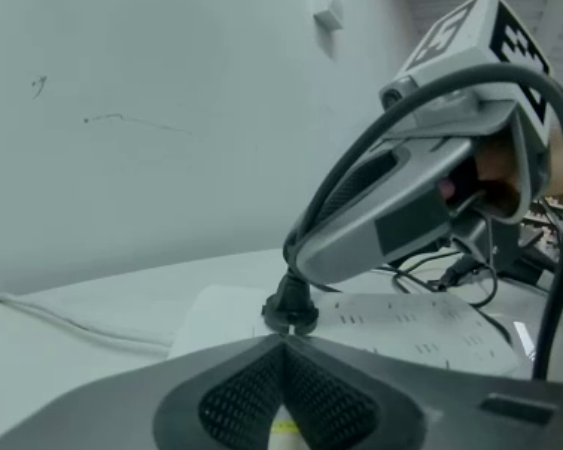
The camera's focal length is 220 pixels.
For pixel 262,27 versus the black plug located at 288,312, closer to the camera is the black plug located at 288,312.
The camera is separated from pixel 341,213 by 10.4 cm.
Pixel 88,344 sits 12.7 cm from the camera.
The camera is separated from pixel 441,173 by 8.2 cm.
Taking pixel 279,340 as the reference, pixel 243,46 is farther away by 22.5 cm.
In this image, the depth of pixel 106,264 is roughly 23.2 cm.
